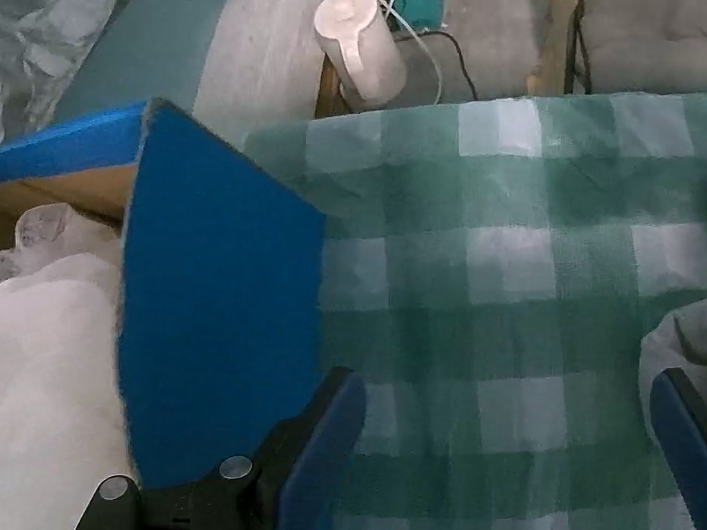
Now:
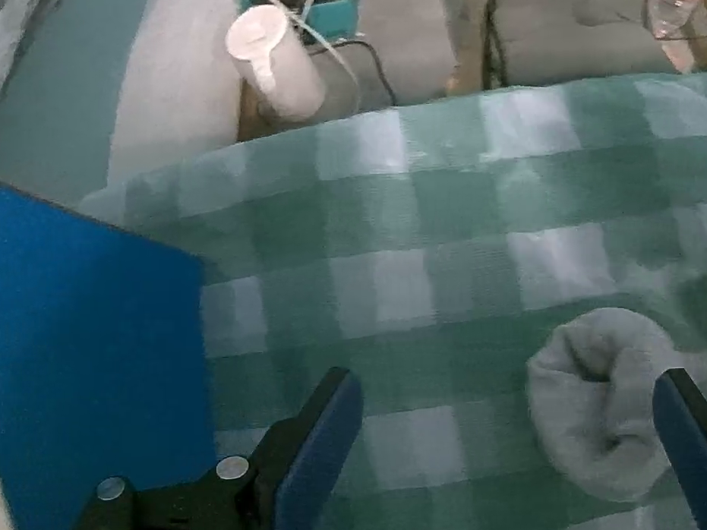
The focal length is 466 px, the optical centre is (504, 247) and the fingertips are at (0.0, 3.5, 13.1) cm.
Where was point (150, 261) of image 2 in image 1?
[283, 208]
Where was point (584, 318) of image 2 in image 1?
[695, 305]
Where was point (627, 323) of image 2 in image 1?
out of view
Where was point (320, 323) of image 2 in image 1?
[444, 288]
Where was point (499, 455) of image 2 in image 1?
[600, 427]
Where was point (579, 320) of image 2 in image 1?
[689, 307]
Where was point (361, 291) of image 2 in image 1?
[488, 261]
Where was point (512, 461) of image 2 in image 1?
[613, 433]
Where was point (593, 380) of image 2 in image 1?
[700, 363]
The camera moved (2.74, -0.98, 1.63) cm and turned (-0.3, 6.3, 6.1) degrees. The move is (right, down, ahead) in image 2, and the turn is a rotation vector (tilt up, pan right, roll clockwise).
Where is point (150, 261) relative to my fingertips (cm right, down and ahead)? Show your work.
In image 1: (283, 208)
Lens distortion: too large to triangulate
Estimated depth ≈ 12.8 cm
Right of the camera ≈ -12.3 cm
Down from the camera ≈ 0.5 cm
From the fingertips = (right, down, depth) − fingertips = (-12.3, 0.5, 12.8) − (0.0, 3.5, 13.1) = (-12.3, -3.0, -0.3) cm
Would closing now pinch that exact spot? no
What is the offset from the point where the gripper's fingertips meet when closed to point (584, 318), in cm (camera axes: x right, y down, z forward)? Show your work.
In image 1: (695, 305)
Lens distortion: too large to triangulate
Estimated depth ≈ 15.7 cm
Right of the camera = (x − centre x) × depth / focal length = (584 − 504) × 15.7 / 466 = 2.7 cm
Down from the camera = (y − centre y) × depth / focal length = (318 − 247) × 15.7 / 466 = 2.4 cm
From the fingertips = (right, down, depth) − fingertips = (2.7, 2.4, 15.7) − (0.0, 3.5, 13.1) = (2.7, -1.1, 2.6) cm
Would closing now pinch that exact spot? no
